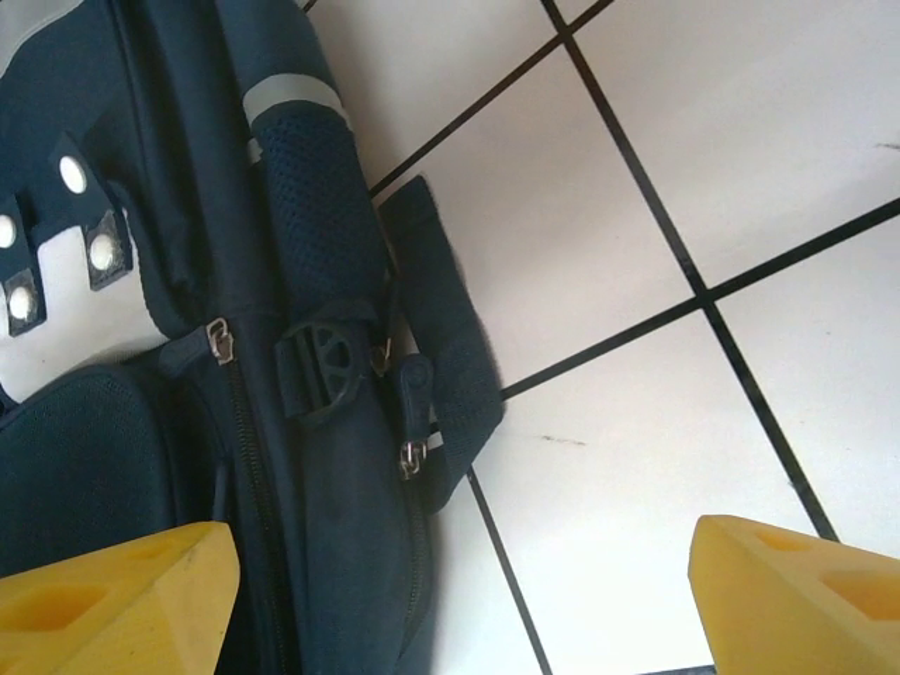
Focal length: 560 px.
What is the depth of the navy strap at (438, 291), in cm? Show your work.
Physical span ≈ 11.4 cm
Opposite edges: (421, 177), (466, 471)
Span in the image = √((466 - 421)² + (471 - 177)²) = 297 px
Depth = focal length × physical span / span in the image = 560 × 11.4 / 297 = 21.5 cm
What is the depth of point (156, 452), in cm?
19.0
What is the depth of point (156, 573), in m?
0.072
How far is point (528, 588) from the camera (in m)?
0.195
